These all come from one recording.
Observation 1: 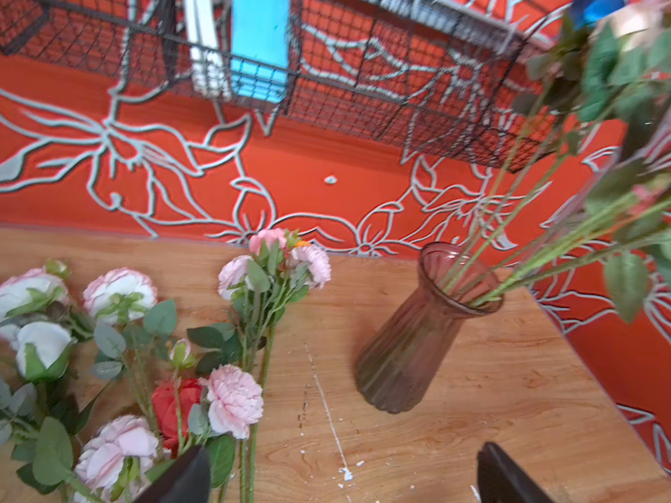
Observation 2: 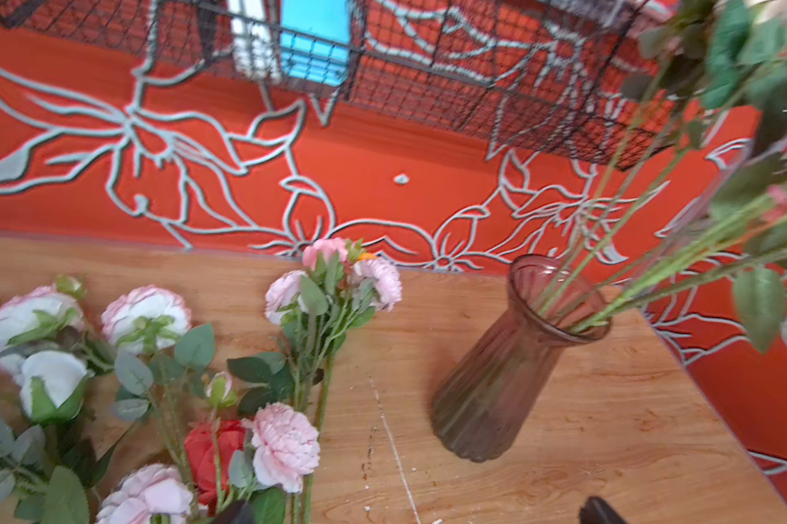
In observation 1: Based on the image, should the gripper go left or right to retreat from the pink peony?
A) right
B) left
A
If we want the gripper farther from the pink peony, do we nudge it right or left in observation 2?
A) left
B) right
B
